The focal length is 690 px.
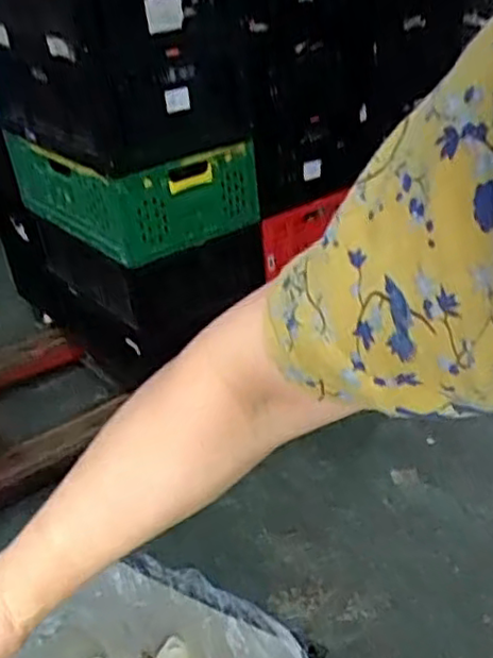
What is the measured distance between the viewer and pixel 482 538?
5.145 ft

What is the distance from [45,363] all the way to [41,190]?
2.106 feet

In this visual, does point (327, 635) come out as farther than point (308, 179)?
No

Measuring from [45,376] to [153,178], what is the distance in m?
0.945

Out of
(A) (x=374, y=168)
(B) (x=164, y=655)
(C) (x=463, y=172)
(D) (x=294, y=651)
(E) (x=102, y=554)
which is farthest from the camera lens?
(B) (x=164, y=655)

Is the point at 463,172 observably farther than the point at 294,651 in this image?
No

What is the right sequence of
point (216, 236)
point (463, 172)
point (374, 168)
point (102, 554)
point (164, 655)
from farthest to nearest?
point (216, 236), point (164, 655), point (102, 554), point (374, 168), point (463, 172)

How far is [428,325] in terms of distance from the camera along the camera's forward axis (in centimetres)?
27.9

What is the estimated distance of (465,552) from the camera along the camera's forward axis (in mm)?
1534

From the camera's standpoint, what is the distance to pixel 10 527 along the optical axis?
183.8 cm

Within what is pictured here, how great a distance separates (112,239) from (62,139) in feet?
0.923

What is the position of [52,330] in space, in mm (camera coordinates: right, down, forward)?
(-619, 11, 2310)

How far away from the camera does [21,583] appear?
1.392ft

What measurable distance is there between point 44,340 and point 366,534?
123.7cm

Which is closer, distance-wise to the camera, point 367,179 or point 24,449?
point 367,179

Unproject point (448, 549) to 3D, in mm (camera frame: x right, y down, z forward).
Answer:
(478, 519, 1558)

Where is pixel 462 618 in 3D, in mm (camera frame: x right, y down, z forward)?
(463, 619, 1392)

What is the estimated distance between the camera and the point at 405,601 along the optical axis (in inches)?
56.81

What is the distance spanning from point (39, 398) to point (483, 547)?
1441 mm

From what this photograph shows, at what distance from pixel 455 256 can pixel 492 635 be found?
52.96 inches

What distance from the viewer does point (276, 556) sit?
1.561 meters

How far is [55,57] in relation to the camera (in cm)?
153.2

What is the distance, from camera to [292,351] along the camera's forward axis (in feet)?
1.073
